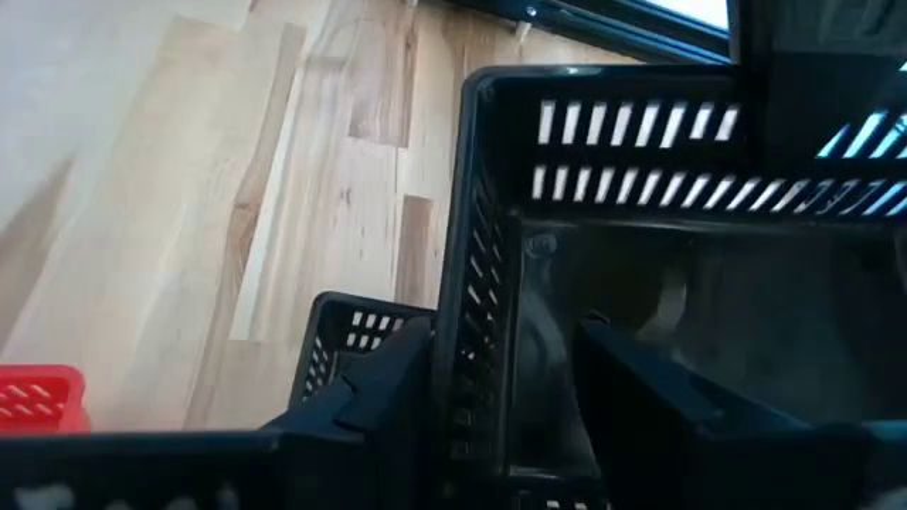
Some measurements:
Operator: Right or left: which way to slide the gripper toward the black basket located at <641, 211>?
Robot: right
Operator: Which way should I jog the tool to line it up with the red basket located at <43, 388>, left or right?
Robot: left
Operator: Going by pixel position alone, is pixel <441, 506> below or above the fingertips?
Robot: below
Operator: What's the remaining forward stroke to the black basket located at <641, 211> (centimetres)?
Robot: ~6.1 cm
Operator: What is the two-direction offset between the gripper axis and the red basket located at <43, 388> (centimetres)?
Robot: 17.0 cm to the left / 5.2 cm down
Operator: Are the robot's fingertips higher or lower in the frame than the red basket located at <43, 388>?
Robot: higher
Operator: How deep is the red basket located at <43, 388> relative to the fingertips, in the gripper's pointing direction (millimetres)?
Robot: ~49 mm
